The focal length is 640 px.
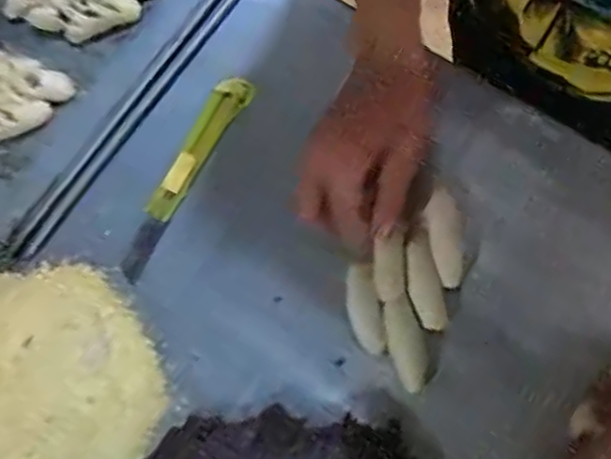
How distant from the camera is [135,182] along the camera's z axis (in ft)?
1.907

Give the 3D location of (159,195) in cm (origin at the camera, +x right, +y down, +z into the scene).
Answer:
(-11.7, -3.2, 56.0)

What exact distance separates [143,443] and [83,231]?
17.6 centimetres

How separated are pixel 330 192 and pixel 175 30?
22.9cm

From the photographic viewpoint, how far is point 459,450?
47.7 centimetres

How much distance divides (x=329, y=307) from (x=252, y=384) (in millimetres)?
80

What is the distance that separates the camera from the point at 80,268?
57.3cm

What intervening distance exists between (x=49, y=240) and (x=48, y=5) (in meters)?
0.208

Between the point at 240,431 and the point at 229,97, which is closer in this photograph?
the point at 240,431

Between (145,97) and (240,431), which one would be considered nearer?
(240,431)

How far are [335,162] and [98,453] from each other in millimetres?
283

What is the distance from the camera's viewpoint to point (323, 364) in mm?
517

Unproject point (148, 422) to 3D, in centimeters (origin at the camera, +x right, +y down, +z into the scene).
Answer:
(-11.2, 14.0, 53.8)

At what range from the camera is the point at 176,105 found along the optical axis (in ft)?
1.919

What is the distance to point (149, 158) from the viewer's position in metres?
0.582

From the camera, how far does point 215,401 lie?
529 mm

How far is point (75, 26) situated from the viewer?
0.590 meters

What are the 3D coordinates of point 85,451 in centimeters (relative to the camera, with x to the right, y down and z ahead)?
(-15.7, 15.9, 54.4)

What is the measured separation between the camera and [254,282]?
1.788 feet

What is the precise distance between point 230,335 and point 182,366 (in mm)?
42
